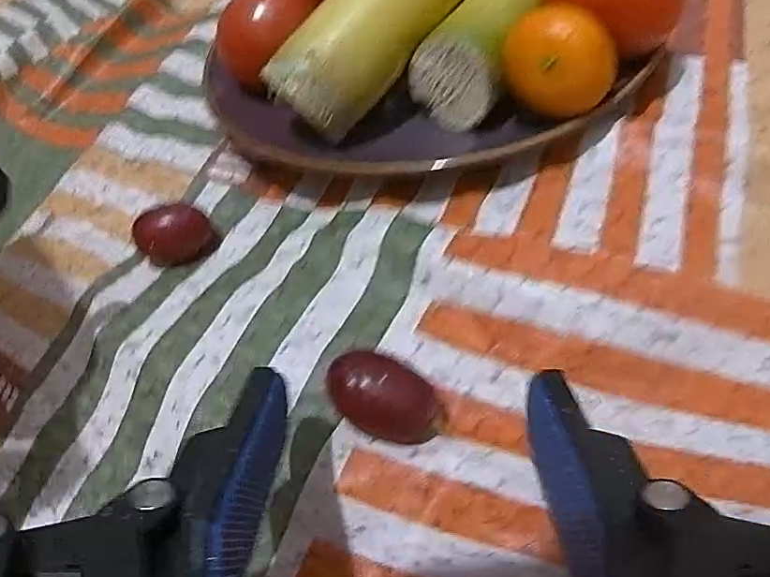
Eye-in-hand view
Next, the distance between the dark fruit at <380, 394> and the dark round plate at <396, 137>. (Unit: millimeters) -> About 97 mm apart.
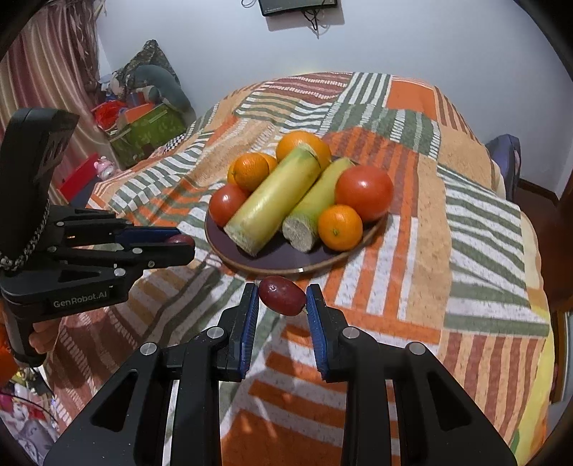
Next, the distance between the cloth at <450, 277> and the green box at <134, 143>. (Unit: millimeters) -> About 1649 mm apart.
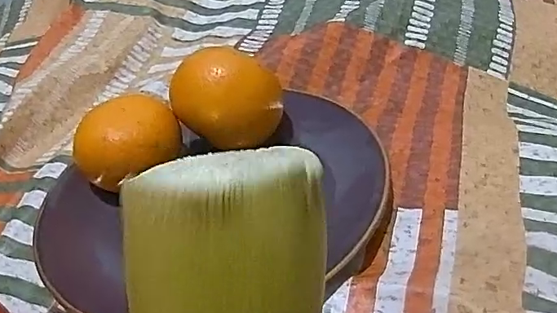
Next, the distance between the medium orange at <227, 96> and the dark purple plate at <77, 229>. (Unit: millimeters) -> About 111 mm apart.
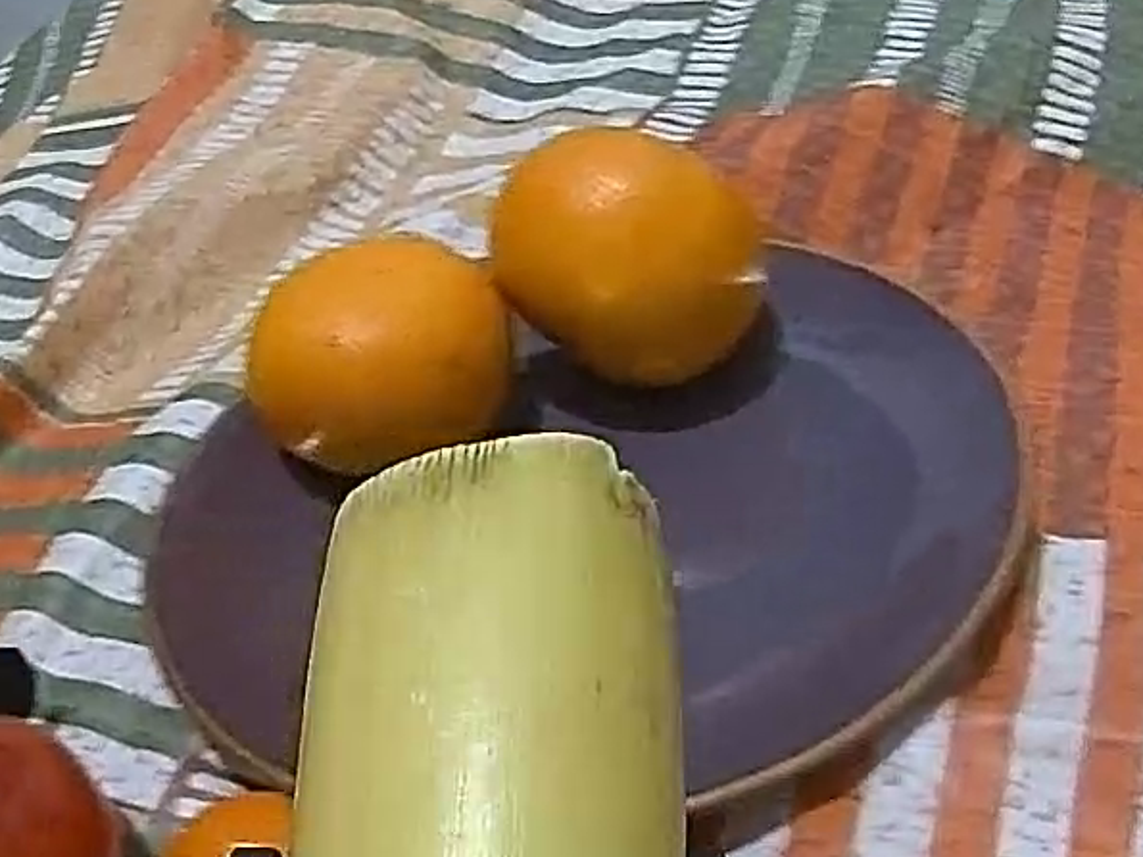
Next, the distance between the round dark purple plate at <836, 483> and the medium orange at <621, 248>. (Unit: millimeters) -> About 69 mm apart.
